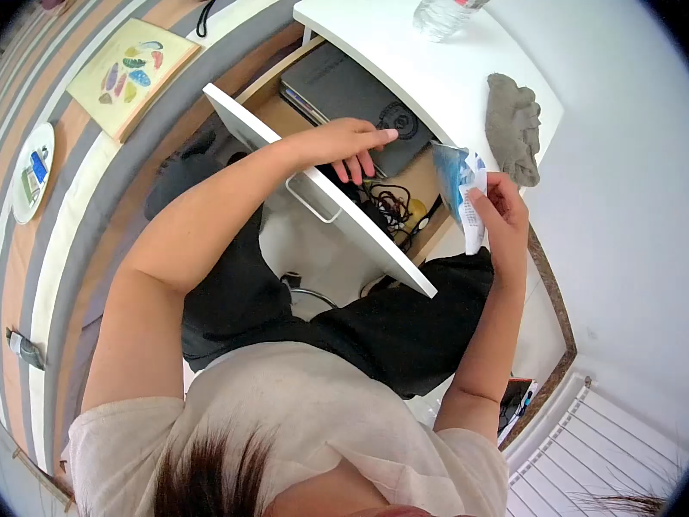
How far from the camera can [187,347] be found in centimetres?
33.2

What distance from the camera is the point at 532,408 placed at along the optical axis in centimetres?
116.9

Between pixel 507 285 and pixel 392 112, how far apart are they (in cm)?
32.0

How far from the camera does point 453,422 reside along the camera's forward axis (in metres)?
0.291

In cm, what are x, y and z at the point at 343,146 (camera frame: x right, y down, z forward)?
(-0.1, -12.2, 26.9)

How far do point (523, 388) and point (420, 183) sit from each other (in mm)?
816

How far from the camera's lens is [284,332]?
1.554 ft

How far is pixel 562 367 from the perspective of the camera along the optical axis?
120.9 centimetres

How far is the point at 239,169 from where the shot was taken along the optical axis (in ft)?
0.783

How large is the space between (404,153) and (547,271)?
1020 mm

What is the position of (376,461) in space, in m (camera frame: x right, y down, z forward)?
(0.027, 0.158, 0.161)

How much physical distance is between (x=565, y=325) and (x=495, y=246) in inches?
55.06

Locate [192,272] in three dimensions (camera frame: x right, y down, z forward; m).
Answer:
(-0.157, 0.013, 0.241)

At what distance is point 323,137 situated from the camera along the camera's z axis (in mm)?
261

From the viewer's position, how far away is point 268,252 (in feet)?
2.448

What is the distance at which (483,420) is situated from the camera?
275mm
